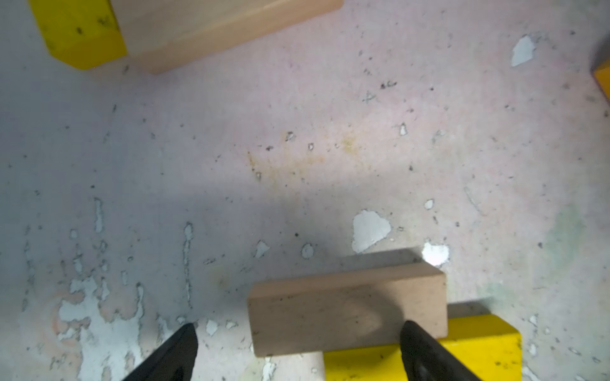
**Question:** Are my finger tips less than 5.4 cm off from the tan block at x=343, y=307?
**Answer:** Yes.

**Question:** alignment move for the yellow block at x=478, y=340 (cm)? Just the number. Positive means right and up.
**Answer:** [+8.3, -0.8]

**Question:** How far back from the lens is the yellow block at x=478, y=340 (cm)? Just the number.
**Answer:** 9.7

